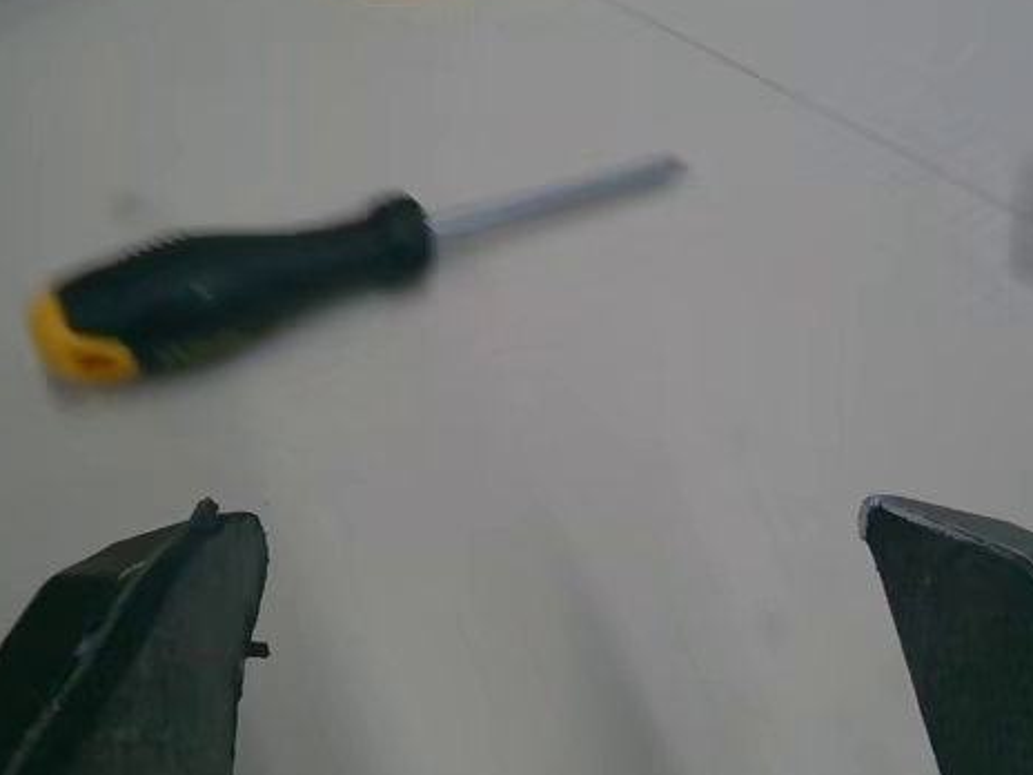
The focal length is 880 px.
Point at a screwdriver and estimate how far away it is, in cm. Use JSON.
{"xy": [185, 299], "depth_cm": 17.5}
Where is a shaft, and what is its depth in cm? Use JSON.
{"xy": [468, 221], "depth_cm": 20.2}
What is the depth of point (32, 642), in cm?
6.4
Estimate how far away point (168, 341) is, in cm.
17.6
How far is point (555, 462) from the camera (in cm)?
17.5
